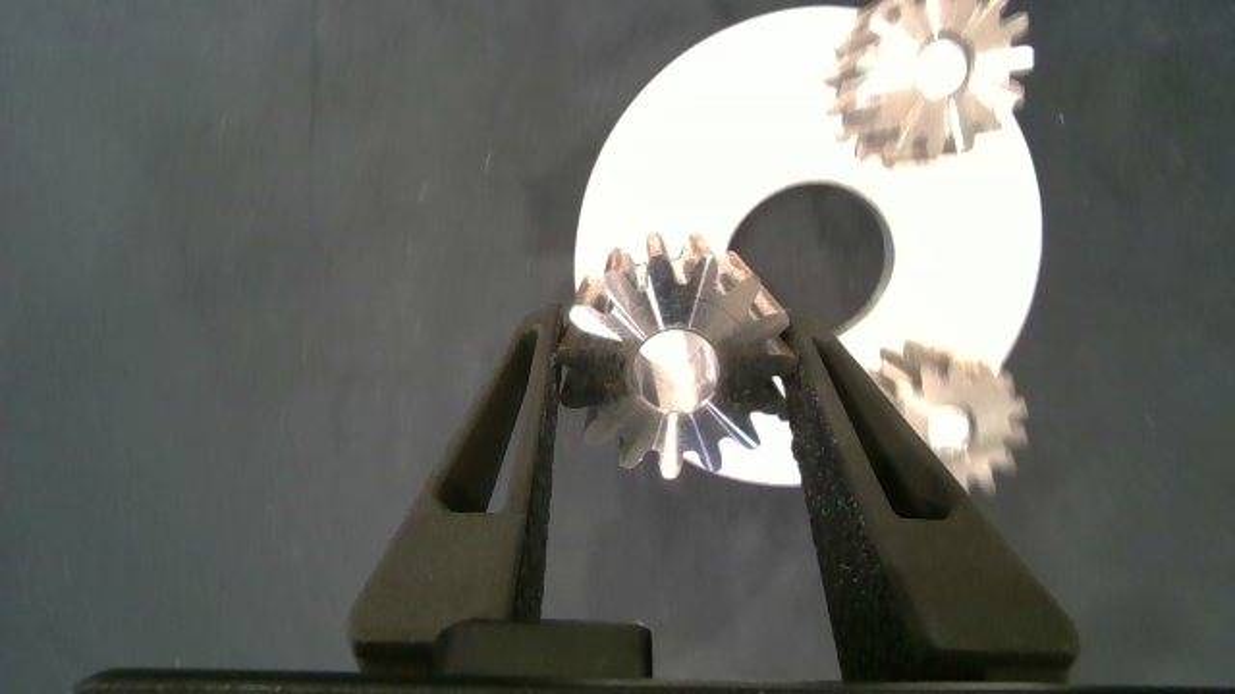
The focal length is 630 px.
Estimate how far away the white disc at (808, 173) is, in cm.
18.8
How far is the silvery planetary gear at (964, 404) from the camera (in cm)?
17.1
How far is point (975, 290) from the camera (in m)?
0.191
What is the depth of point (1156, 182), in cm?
18.9
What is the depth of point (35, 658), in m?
0.223
